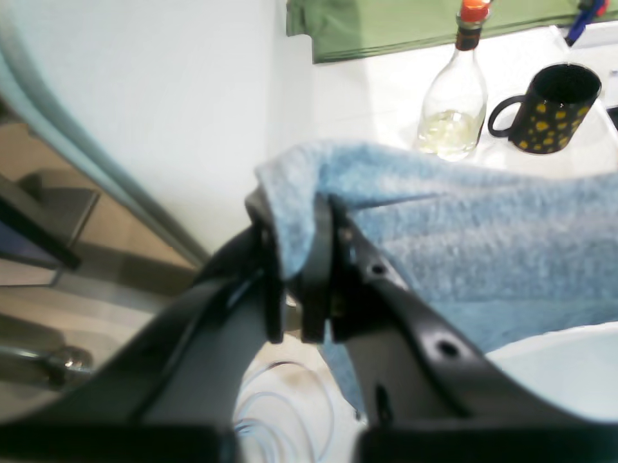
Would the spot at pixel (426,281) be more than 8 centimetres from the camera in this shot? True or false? true
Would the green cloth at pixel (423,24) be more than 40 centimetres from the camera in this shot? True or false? true
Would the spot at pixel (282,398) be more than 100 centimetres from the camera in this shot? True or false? false
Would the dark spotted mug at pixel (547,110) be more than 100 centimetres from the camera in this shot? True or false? false
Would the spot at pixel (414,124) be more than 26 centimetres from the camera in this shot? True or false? true
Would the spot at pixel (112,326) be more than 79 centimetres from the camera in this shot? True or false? false
